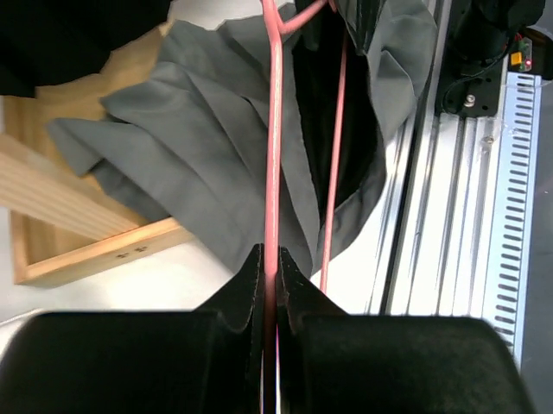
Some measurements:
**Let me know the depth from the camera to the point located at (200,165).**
Around 34.5 cm.

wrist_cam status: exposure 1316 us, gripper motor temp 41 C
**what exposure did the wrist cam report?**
1316 us

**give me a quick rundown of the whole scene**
Two dark gripper fingers at the bottom close around a thin pink strand that runs up to the top of the view. Behind it, grey fabric lies bunched up, partly over a light wooden frame on a white surface. Silvery metal rails and a white slotted strip run along the right side, with some dark hardware near the top.

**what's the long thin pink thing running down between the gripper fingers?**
A pink cord or strap

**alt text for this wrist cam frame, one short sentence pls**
A gripper holds a thin pink strand in front of crumpled grey fabric, a wooden frame and metal rails.

